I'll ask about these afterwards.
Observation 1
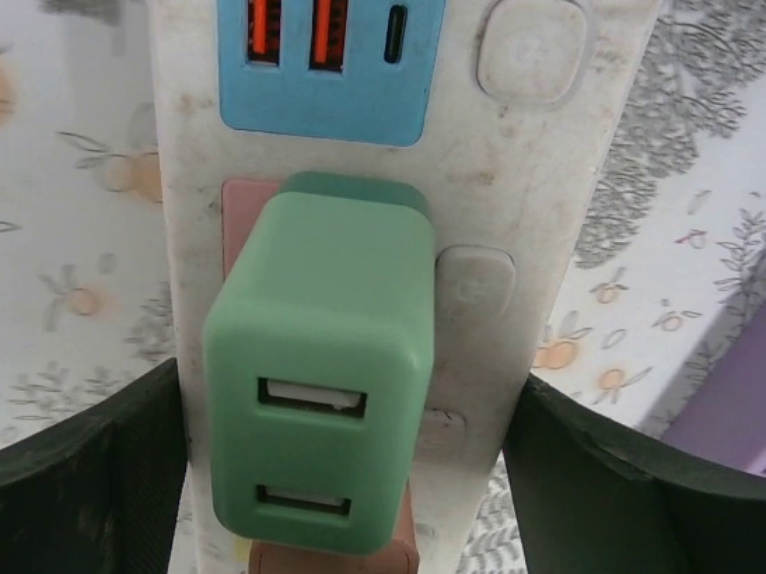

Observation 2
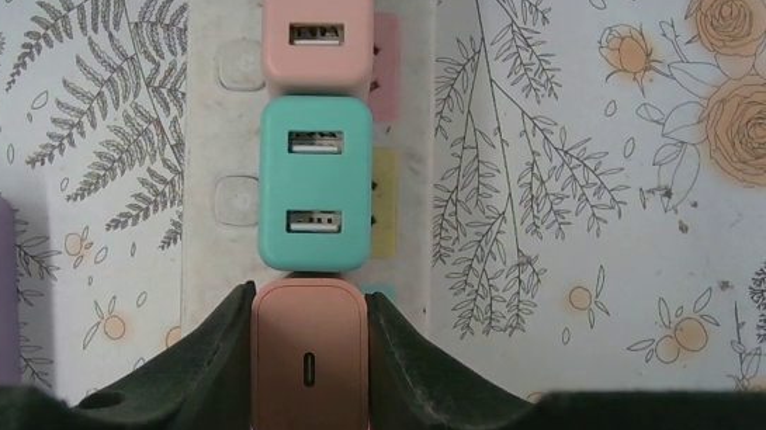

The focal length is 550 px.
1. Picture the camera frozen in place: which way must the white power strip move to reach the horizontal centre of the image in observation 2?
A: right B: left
A
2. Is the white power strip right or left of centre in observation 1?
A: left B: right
B
